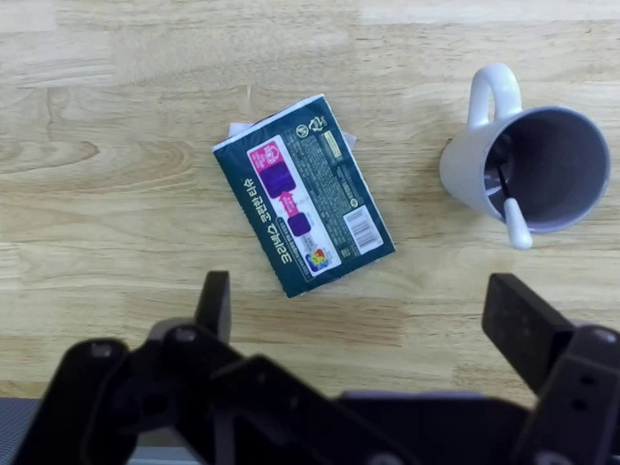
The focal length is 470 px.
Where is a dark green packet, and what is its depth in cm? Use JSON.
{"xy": [301, 194], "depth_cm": 42.6}
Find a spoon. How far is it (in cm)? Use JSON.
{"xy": [517, 223], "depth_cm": 29.9}
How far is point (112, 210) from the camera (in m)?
0.474
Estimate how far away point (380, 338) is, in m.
0.477
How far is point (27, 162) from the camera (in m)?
0.471
